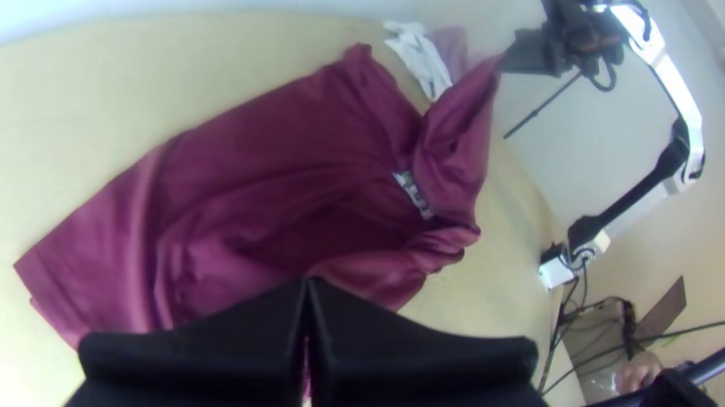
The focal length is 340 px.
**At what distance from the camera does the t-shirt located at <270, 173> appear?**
31.1 cm.

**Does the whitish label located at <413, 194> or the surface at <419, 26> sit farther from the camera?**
The surface at <419, 26>.

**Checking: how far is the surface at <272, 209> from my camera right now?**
29.4 cm.

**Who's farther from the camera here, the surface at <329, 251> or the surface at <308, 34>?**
The surface at <308, 34>.

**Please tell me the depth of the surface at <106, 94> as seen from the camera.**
25.0 cm.

